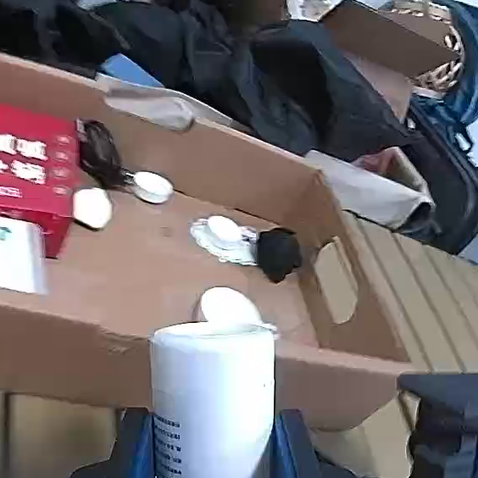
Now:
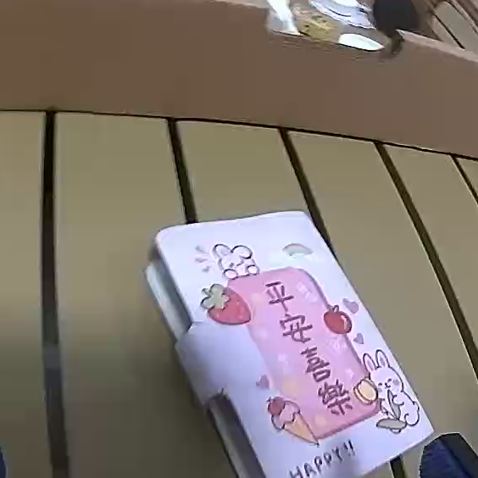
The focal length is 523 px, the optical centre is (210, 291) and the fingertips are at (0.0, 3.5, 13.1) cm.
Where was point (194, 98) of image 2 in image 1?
[28, 380]
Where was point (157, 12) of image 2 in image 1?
out of view
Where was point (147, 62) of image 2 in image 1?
out of view
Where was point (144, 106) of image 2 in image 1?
out of view
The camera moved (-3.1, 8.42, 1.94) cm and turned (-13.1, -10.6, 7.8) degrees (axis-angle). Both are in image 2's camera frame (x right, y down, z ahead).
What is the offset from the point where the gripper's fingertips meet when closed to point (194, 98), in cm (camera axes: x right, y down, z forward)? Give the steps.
In image 1: (28, 380)
Lens distortion: too large to triangulate
Depth by eye ≈ 23.2 cm
Right of the camera ≈ -0.7 cm
Down from the camera ≈ -9.0 cm
Offset = (right, down, depth) − fingertips = (-0.7, -9.0, 23.2) − (0.0, 3.5, 13.1) = (-0.7, -12.5, 10.1) cm
If I closed now, would that point be between the fingertips? no
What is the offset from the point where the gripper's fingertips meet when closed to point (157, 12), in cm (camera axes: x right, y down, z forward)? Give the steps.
In image 1: out of view, so can't triangulate
Depth by eye ≈ 18.6 cm
Right of the camera ≈ -2.1 cm
Down from the camera ≈ -11.1 cm
Offset = (right, down, depth) − fingertips = (-2.1, -11.1, 18.6) − (0.0, 3.5, 13.1) = (-2.1, -14.6, 5.5) cm
If I closed now, would that point be between the fingertips? no
